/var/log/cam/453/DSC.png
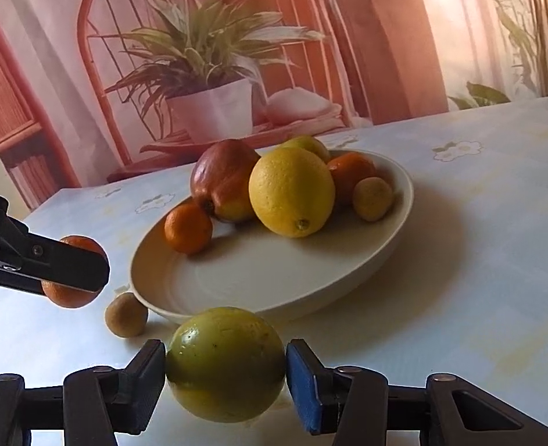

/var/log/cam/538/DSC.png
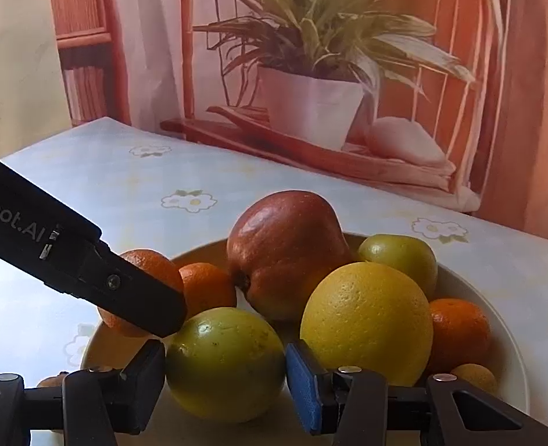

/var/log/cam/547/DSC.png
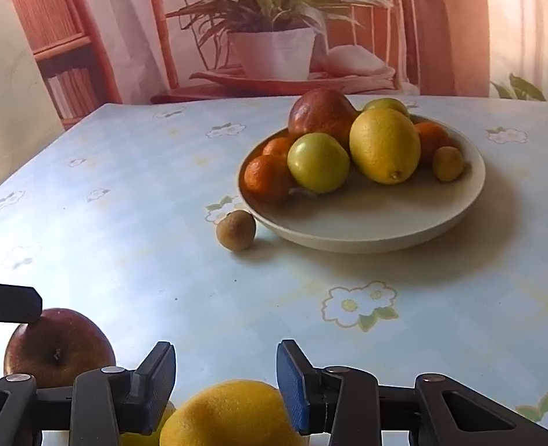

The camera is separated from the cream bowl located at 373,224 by 30.2 centimeters.
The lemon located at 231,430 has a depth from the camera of 12.2 centimeters.
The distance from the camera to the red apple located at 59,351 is 18.9 centimeters.
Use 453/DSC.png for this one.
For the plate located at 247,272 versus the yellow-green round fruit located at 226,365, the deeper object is the plate.
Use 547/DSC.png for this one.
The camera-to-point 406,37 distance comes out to 56.0 centimeters.
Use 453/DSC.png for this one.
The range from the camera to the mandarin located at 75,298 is 19.0 centimeters.
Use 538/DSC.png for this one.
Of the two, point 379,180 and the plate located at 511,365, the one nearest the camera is the plate located at 511,365.
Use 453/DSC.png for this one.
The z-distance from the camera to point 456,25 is 47.7 centimeters.
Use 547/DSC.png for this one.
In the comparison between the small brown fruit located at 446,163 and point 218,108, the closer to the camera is the small brown fruit located at 446,163.
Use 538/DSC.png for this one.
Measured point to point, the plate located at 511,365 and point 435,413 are 12.3 centimeters apart.
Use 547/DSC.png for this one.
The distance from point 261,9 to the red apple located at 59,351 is 56.6 centimeters.
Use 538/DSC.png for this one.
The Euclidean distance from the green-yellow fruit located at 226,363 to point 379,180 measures 39.7 centimeters.
